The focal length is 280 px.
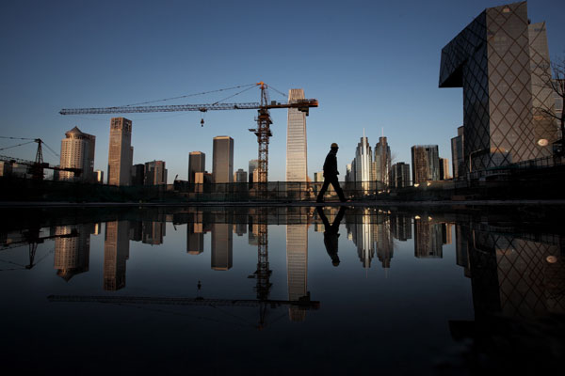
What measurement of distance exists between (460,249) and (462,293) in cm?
138

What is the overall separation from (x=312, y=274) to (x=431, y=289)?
2.32 feet

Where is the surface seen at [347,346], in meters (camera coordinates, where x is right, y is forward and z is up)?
(0.20, 0.85, -0.48)

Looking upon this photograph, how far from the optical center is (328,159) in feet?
40.7

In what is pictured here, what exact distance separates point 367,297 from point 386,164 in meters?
44.4

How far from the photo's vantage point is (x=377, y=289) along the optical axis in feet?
4.70

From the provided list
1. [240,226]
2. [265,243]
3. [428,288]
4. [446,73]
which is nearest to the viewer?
[428,288]

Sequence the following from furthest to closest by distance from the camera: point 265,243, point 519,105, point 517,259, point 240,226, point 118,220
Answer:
point 519,105
point 118,220
point 240,226
point 265,243
point 517,259

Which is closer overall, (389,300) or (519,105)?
(389,300)

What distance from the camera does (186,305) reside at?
4.16 ft

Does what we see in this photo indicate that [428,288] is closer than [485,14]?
Yes

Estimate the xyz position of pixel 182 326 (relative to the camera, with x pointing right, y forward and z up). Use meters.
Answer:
(-0.37, 1.04, -0.52)

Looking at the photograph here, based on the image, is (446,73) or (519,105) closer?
(519,105)

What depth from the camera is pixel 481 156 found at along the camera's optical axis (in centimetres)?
6384

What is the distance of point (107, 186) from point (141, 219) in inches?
861

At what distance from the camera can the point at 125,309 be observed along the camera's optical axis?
1.23 meters

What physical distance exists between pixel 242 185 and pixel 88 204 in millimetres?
12263

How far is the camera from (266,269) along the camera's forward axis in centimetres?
200

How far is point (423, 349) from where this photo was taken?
0.81 metres

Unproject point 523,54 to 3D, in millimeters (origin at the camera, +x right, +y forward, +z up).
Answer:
(52322, 60938, 29181)

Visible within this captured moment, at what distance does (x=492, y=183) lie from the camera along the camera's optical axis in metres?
21.6

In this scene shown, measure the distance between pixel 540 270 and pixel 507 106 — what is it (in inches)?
3045

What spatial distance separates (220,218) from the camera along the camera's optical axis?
7324 millimetres
